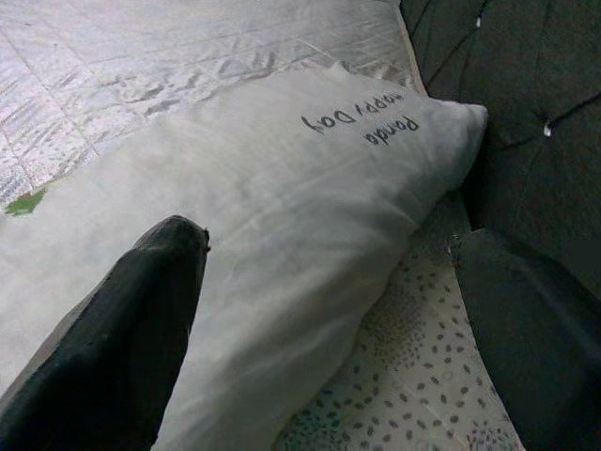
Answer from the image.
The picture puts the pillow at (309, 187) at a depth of 321 millimetres.
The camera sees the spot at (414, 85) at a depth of 778 millimetres.
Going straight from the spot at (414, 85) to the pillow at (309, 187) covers 566 millimetres.
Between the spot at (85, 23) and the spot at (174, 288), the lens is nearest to the spot at (174, 288).
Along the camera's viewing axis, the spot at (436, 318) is 415 millimetres out.
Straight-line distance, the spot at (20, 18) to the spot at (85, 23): 146 millimetres.
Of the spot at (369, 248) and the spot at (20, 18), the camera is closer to the spot at (369, 248).
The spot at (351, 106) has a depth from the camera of 406 millimetres.
